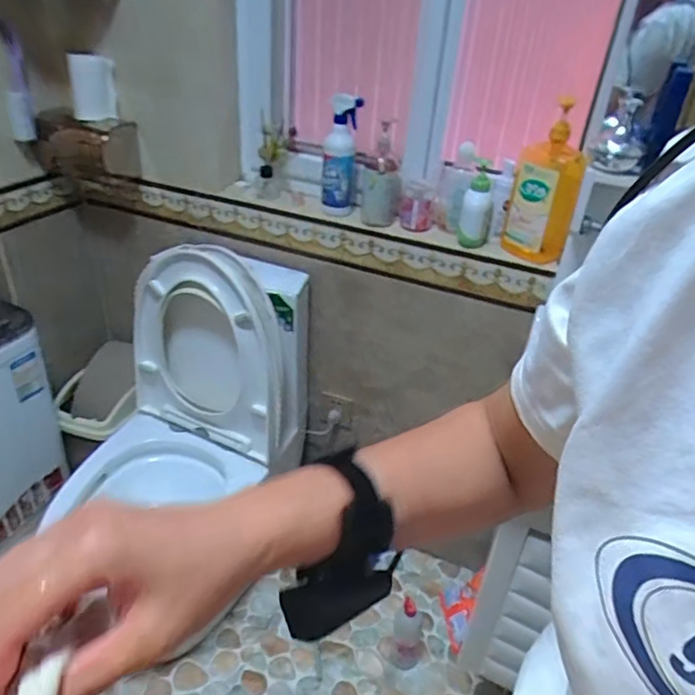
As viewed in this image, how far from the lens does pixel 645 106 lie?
2.885ft

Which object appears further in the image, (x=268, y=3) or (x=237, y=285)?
(x=268, y=3)

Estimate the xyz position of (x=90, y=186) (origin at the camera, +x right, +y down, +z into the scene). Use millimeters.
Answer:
(-576, -360, 1294)

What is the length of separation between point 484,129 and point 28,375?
113.5 cm

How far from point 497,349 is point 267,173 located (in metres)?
0.63

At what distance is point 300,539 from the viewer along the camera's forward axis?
0.31 meters

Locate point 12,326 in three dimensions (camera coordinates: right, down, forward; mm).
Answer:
(-687, -43, 1185)

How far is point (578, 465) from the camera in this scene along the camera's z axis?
0.24 m

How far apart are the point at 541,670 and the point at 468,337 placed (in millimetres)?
887

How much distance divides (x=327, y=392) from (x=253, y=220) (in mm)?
457

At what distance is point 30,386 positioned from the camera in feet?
4.20

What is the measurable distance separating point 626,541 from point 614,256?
4.48 inches

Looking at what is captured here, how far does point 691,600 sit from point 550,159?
0.96 metres

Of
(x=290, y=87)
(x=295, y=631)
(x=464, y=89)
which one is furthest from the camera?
(x=290, y=87)

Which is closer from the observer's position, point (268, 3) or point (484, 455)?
point (484, 455)

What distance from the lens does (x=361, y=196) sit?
124.3cm

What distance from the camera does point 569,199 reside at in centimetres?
106.1

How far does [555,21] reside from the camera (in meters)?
1.24

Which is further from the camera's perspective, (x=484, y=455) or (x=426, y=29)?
(x=426, y=29)

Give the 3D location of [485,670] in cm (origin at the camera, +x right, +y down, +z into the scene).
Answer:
(24.6, 57.5, 102.8)

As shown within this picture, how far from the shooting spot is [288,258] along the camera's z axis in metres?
1.28

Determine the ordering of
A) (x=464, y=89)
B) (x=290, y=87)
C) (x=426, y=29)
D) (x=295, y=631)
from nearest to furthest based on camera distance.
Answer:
(x=295, y=631) < (x=426, y=29) < (x=464, y=89) < (x=290, y=87)

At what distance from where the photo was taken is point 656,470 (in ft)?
0.72
